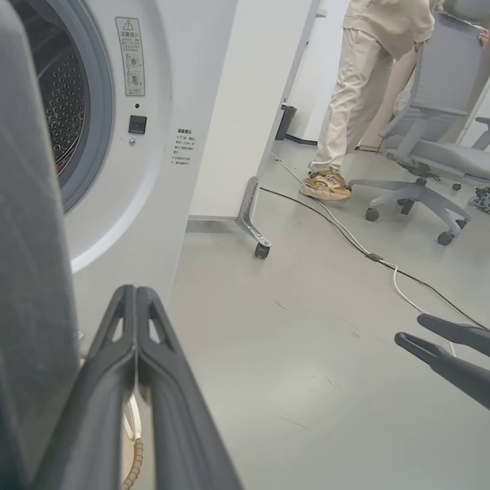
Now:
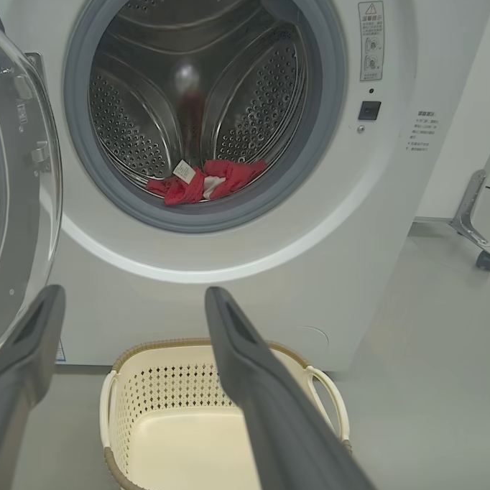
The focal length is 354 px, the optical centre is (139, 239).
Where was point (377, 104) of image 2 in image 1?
[143, 119]
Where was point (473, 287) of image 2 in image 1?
[253, 273]
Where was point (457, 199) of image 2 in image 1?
[238, 201]
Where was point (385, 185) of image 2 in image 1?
[157, 195]
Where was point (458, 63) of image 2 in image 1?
[206, 86]
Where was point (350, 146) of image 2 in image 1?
[124, 157]
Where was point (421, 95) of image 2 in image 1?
[178, 113]
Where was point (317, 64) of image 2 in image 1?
[85, 75]
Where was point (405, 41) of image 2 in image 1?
[161, 61]
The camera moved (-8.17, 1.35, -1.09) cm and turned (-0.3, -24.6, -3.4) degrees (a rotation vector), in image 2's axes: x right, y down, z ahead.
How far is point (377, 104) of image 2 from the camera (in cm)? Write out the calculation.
Same point in image 1: (143, 119)
Lens distortion: too large to triangulate
Estimated depth: about 39.5 cm
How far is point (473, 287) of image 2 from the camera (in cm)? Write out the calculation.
Same point in image 1: (253, 273)
Lens distortion: too large to triangulate
Estimated depth: about 84.2 cm
